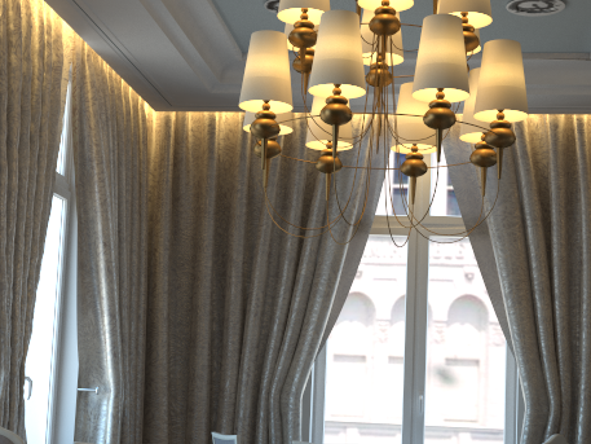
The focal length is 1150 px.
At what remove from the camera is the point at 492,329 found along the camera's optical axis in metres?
17.0

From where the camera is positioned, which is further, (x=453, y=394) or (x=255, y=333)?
(x=453, y=394)

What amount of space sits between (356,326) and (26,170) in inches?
400

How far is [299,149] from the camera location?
424 inches

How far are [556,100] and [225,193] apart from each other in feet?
10.4

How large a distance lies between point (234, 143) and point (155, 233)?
116 centimetres

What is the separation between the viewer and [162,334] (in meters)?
10.6

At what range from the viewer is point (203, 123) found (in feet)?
36.0

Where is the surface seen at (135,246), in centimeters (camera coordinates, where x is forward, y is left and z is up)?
(1021, 143, -22)

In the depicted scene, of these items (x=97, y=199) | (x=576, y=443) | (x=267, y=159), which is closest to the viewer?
(x=267, y=159)

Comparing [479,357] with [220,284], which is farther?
[479,357]

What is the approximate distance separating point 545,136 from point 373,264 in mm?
6989

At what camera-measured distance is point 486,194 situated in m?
10.4

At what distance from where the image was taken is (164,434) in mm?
10411

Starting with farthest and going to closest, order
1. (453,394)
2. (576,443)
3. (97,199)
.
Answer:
(453,394) > (576,443) > (97,199)

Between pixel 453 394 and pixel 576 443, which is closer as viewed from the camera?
pixel 576 443

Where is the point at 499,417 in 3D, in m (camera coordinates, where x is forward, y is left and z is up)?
(16.81, -2.99, -2.86)

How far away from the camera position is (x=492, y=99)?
5366 mm

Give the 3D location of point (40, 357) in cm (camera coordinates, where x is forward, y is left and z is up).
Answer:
(958, 214, -114)

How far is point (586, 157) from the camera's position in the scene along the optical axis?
1039 cm

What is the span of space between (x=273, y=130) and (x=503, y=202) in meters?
5.36

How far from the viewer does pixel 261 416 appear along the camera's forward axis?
10.3 metres

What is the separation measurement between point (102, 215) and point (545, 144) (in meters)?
4.17
